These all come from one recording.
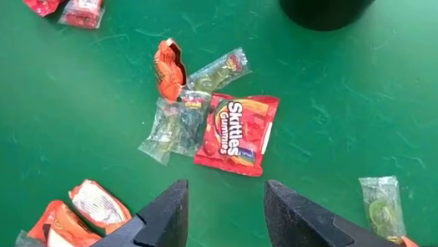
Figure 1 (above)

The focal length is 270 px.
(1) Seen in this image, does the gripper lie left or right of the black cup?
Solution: left
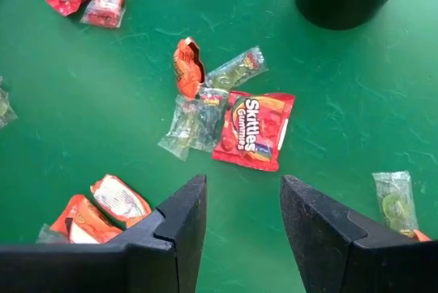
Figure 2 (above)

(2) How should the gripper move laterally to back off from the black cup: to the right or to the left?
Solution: left
